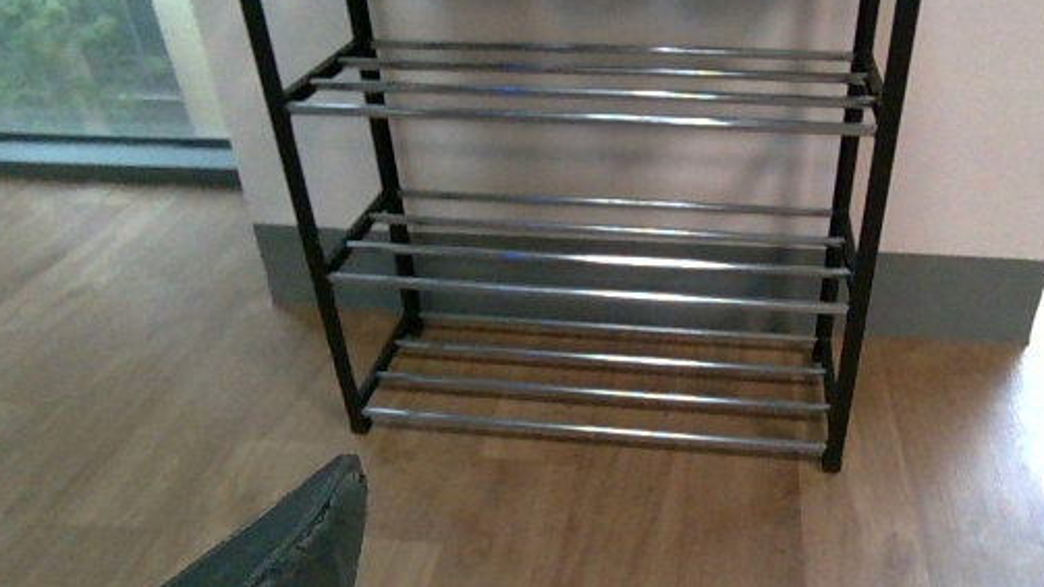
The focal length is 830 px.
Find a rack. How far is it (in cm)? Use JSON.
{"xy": [671, 322], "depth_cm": 99.3}
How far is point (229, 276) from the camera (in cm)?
110.8
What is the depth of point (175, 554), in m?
0.718
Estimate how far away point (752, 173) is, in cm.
92.8
